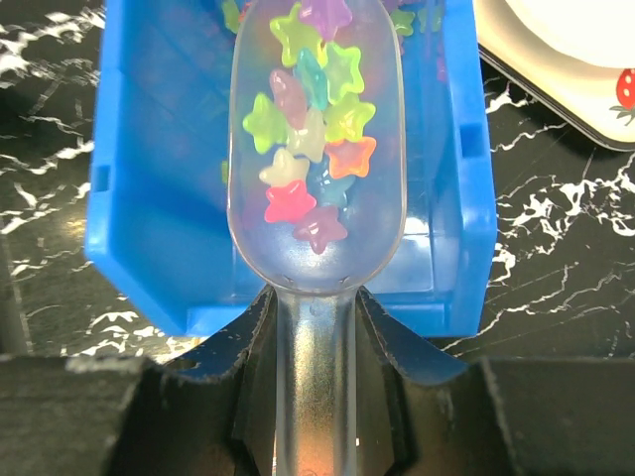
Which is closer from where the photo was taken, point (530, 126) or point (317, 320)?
point (317, 320)

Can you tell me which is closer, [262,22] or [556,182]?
[262,22]

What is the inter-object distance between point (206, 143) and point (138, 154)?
6.2cm

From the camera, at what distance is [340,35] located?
130mm

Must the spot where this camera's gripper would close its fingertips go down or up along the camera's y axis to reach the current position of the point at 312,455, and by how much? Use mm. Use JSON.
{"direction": "down", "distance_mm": 47}

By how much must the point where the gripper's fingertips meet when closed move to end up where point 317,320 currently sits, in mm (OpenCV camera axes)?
(1, 6, -25)

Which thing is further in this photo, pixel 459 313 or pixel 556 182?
pixel 556 182

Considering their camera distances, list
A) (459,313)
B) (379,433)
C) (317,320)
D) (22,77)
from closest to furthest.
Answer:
1. (379,433)
2. (317,320)
3. (459,313)
4. (22,77)

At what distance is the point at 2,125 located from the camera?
1.023 feet

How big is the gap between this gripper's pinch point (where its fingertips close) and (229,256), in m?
0.107

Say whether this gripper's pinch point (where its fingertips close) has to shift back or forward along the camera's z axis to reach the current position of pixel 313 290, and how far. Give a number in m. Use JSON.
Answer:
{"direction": "back", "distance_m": 0.025}

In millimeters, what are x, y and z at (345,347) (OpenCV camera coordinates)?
(8, 34, 126)

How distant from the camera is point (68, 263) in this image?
1.004ft

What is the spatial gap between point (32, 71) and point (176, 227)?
0.250 meters

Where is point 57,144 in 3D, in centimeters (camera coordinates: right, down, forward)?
(-21.5, -8.0, 31.3)

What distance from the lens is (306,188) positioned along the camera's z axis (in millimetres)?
125

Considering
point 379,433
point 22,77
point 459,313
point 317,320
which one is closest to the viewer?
point 379,433

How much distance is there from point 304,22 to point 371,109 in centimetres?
3.7

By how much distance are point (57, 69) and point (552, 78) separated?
0.412 metres

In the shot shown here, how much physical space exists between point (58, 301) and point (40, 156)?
119 mm

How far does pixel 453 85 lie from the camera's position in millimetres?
152

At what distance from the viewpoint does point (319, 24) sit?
0.422ft

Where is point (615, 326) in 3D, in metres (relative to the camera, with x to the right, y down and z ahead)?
(0.247, 0.071, 0.322)

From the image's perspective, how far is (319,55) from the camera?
0.421ft

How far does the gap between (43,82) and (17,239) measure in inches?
5.13

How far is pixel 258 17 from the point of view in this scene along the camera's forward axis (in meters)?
0.129

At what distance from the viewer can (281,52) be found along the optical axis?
0.422ft
